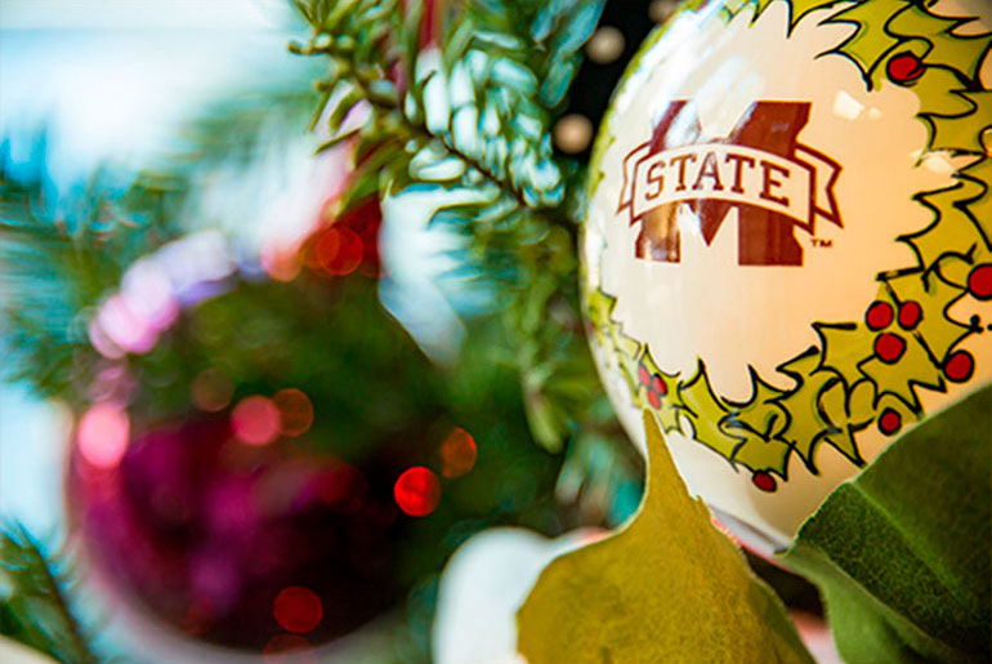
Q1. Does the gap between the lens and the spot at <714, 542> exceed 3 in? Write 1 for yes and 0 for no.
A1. 1

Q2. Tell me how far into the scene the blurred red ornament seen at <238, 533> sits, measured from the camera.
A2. The blurred red ornament seen at <238, 533> sits about 27.6 cm away.

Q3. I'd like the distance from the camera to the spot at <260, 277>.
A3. About 28.5 cm.

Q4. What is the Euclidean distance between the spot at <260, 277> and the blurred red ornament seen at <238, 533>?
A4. My estimate is 5.4 cm.

